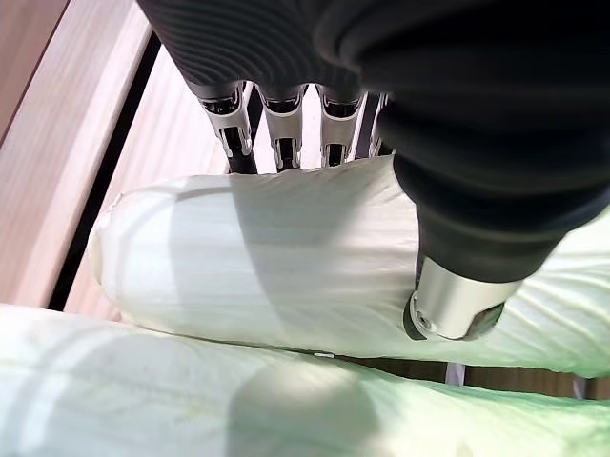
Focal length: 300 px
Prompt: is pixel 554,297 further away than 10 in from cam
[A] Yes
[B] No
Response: B

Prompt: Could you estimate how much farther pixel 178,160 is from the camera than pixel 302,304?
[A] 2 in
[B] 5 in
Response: A

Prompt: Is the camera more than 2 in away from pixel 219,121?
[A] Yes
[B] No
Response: A

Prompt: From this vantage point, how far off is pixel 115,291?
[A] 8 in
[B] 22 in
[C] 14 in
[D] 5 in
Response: D

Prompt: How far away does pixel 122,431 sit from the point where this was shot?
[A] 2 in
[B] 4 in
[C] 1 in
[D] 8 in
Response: B

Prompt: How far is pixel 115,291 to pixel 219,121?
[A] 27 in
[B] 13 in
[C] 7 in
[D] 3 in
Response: D

